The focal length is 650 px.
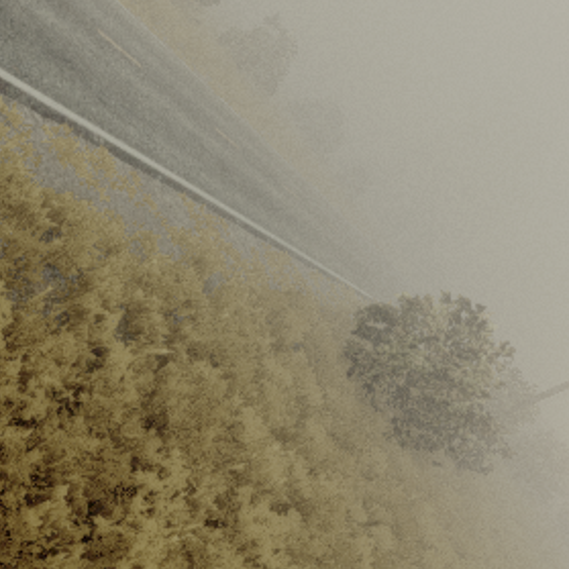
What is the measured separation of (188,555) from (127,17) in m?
14.7

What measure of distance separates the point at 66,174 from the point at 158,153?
397 cm

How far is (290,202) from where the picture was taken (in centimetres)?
2317

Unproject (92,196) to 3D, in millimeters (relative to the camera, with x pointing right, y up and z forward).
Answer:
(-2727, 1240, 8815)

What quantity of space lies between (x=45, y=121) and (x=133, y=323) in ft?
10.9

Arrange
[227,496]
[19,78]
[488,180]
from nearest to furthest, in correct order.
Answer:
[227,496], [19,78], [488,180]

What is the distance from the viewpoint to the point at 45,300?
6.40 meters

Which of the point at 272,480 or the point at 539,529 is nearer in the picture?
the point at 272,480

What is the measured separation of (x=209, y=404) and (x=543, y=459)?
105ft

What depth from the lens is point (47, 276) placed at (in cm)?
664

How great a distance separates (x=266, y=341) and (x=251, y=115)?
2034cm

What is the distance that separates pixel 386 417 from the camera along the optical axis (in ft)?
55.2

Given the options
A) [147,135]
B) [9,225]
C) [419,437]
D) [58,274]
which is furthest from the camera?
[419,437]

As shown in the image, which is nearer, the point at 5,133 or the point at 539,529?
the point at 5,133

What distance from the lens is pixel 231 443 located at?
27.1 feet

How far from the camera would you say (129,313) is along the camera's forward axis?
7905 mm

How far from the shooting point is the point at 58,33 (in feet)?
34.6

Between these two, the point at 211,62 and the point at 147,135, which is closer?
the point at 147,135

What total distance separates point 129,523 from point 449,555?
10.2 m

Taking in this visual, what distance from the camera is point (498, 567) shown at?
62.0 feet

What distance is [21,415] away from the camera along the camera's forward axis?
513 centimetres
